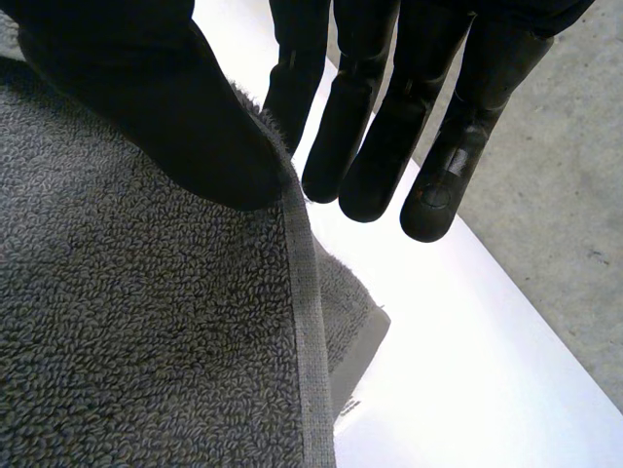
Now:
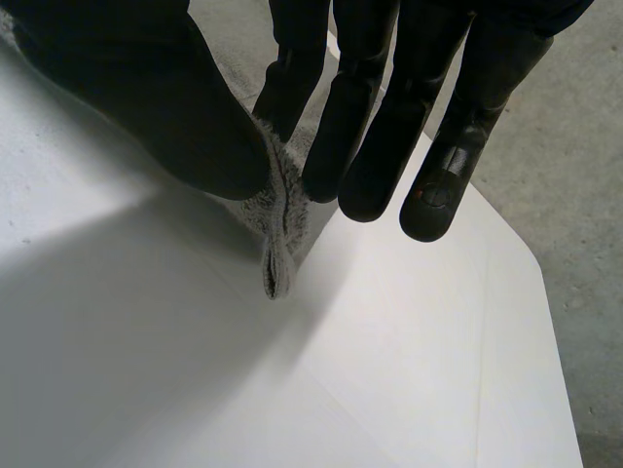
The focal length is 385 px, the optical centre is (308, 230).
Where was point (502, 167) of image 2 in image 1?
[597, 323]
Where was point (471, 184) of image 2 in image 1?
[557, 336]
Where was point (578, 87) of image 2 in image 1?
out of view
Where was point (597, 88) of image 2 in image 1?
out of view
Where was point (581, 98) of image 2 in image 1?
out of view
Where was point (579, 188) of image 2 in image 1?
out of view
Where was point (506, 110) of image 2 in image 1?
[605, 263]
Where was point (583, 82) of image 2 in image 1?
out of view
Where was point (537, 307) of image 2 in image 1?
out of view
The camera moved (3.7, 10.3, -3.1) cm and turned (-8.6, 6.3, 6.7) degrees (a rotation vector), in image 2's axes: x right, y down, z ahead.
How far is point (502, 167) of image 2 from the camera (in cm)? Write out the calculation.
In image 1: (597, 323)
Lens distortion: small
Corrected for the turn = (597, 323) rotated by (8.6, -6.3, -6.7) degrees = (536, 231)
Parallax in y = 231 − 167 = 64 px
Pixels from centre = 231 − 230 = 1 px
Depth = (focal length × move down − pixels from centre × move ahead) / parallax = (385 × 10.3 − 1 × (-3.1)) / 64 = (3965.5 − (-3.1)) / 64 = 3968.6 / 64 = 62.0 cm
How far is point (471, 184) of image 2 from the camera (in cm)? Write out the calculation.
In image 1: (557, 336)
Lens distortion: small
Corrected for the turn = (557, 336) rotated by (8.6, -6.3, -6.7) degrees = (502, 247)
Parallax in y = 247 − 184 = 63 px
Pixels from centre = 247 − 230 = 17 px
Depth = (focal length × move down − pixels from centre × move ahead) / parallax = (385 × 10.3 − 17 × (-3.1)) / 63 = (3965.5 − (-52.7)) / 63 = 4018.2 / 63 = 63.8 cm
